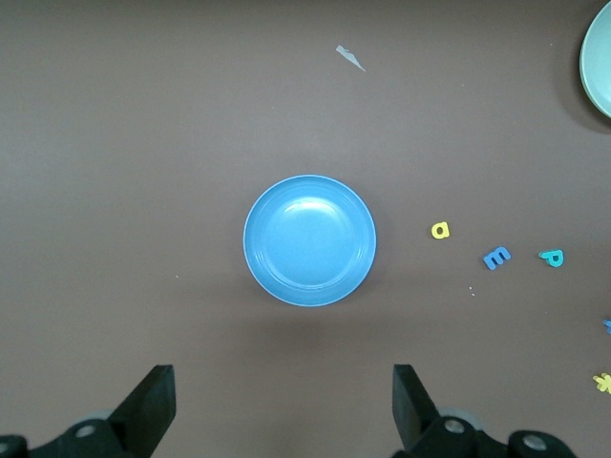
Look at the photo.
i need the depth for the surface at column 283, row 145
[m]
Approx. 0.565m.
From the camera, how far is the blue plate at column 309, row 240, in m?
Approx. 0.569m.
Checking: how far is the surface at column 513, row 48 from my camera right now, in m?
Approx. 0.540m.
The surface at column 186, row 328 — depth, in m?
Approx. 0.595m.
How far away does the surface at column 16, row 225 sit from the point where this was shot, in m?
Approx. 0.589m.
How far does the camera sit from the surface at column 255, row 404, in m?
Approx. 0.603m.
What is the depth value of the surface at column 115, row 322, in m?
Approx. 0.598m.
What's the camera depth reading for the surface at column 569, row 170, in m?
Approx. 0.553m.
